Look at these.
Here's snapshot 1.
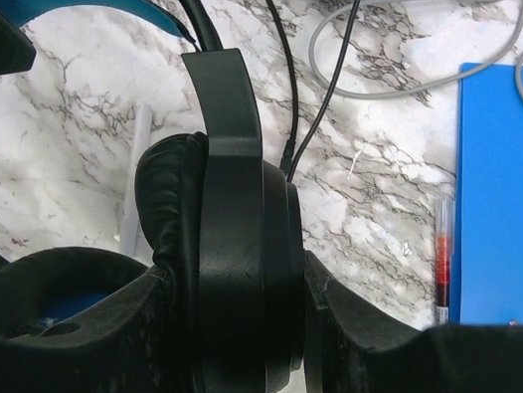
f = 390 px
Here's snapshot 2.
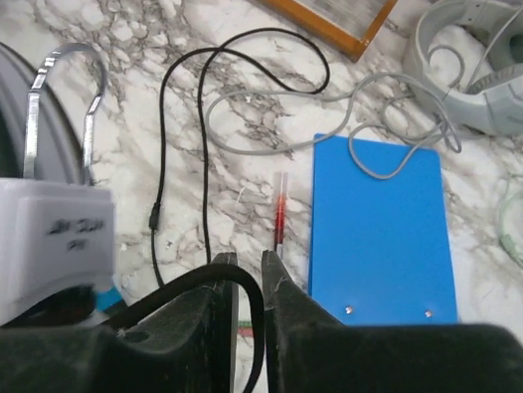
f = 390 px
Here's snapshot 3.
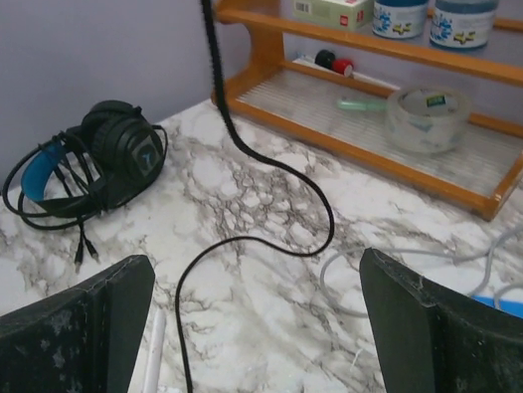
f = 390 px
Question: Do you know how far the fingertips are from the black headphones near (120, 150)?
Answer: 0.417 metres, roughly.

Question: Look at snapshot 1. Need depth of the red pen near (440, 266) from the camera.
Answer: About 0.305 metres from the camera.

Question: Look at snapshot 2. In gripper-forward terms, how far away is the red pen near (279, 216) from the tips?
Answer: About 0.191 metres along the axis.

